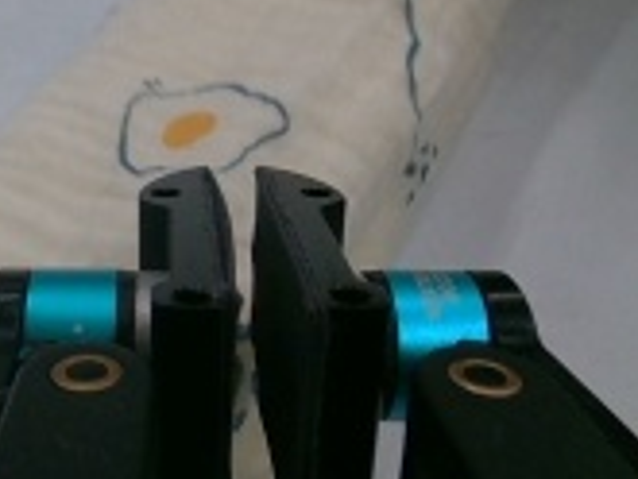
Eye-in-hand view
Estimate the camera's range to the point at (628, 295). (in cm) No need to be exact. Write numbers in words.
Eighteen centimetres
For this image, is the point at (145, 473) less than 3.6 centimetres away from the camera? (yes/no)
No
How far back from the lens is the point at (547, 36) in cm? No need to be exact. Write numbers in words.
Twenty-two centimetres
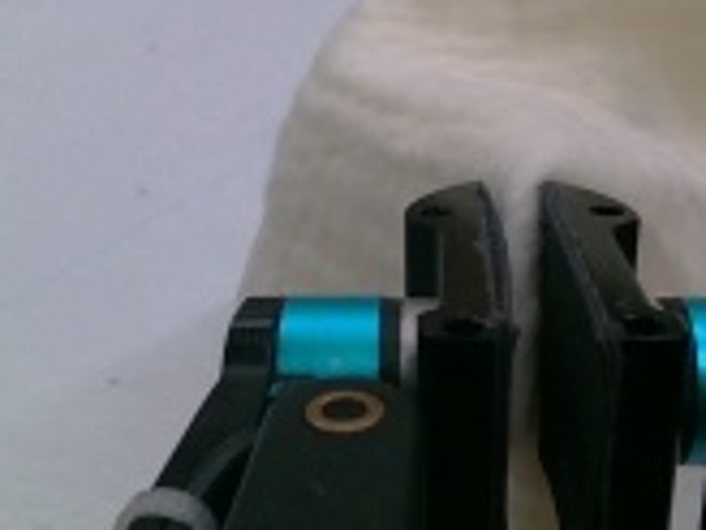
Estimate the camera's range to the point at (622, 221). (in cm) No need to be exact. Write numbers in words.
Ten centimetres
For this image, is the point at (101, 303) less than 10 centimetres away from the camera? (yes/no)
No
How far back from the lens is the point at (294, 28) in cm? No need to be exact. Write numbers in words.
Thirty-three centimetres
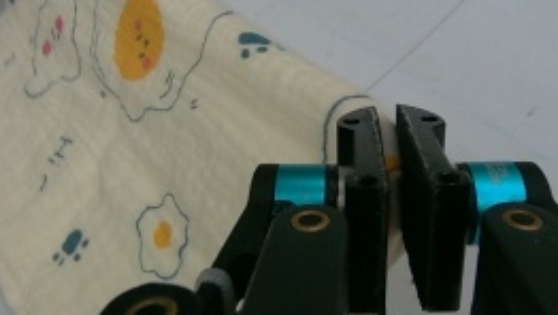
Estimate the camera's range to the point at (305, 109). (in cm) No need to be exact. Write numbers in words.
Fourteen centimetres
For this image, is the point at (554, 188) less than 20 centimetres away from the camera? (yes/no)
Yes
How far back from the lens is the point at (529, 194) in cm? No need to be exact. Write numbers in words.
Eight centimetres
